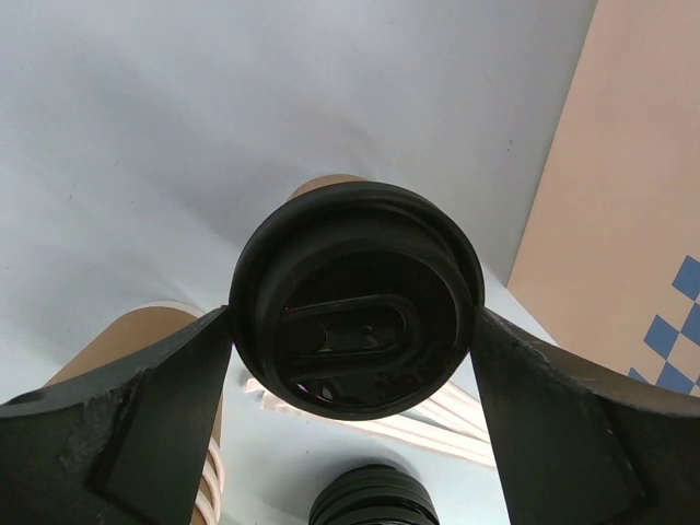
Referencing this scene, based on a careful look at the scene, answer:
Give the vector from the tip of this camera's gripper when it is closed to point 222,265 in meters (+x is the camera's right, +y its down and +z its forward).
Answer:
(-0.069, -0.016, 0.074)

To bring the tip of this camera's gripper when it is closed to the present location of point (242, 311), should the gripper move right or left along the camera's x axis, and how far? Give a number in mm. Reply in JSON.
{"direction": "left", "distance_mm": 34}

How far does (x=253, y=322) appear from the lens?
0.428 feet

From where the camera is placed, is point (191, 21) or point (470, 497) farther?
point (470, 497)

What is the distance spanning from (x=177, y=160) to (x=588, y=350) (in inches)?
8.10

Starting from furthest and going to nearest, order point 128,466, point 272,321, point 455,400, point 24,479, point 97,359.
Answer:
1. point 455,400
2. point 97,359
3. point 272,321
4. point 128,466
5. point 24,479

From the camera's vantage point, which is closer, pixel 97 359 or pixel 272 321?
pixel 272 321

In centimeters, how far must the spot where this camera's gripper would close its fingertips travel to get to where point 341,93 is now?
10.9

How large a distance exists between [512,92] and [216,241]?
0.548 ft

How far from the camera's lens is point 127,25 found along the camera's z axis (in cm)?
17.8

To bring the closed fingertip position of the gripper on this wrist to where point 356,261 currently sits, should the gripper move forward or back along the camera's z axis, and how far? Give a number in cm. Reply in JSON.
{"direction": "back", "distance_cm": 2.7}

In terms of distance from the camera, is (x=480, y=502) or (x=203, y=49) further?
(x=480, y=502)

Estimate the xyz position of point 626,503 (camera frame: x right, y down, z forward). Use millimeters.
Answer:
(43, 38, 66)

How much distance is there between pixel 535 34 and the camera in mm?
197

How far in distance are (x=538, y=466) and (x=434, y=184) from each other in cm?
15.5

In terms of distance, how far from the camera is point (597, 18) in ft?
0.635

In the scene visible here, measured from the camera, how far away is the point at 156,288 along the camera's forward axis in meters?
0.224

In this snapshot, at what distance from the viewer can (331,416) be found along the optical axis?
145mm

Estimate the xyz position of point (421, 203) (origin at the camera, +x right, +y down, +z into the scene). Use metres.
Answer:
(0.020, -0.018, 0.129)

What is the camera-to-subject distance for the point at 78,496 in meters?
0.066

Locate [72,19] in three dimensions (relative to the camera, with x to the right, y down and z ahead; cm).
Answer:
(-11.9, -10.2, 17.5)

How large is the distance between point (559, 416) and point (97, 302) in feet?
0.747

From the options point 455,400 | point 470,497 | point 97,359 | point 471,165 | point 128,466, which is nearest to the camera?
point 128,466

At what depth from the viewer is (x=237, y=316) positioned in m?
0.134

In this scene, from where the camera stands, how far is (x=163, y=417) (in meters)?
0.094

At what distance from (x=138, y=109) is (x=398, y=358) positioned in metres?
0.161

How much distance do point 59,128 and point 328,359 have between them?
0.544ft
